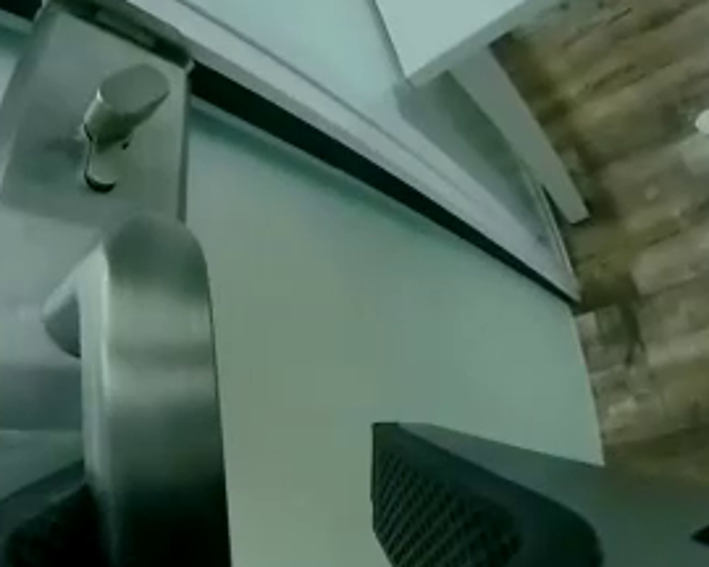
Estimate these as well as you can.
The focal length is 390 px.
The nearer to the camera, of the surface at (408, 6) and the steel lock plate at pixel (27, 227), is the steel lock plate at pixel (27, 227).
The depth at the surface at (471, 19) is 332 mm.
Of the surface at (363, 161) and the surface at (529, 72), the one with the larger depth is the surface at (529, 72).
The surface at (579, 106) appears at a camera distance of 945 mm.
In the depth comparison of the surface at (24, 234) and the surface at (455, 232), the closer one is the surface at (24, 234).
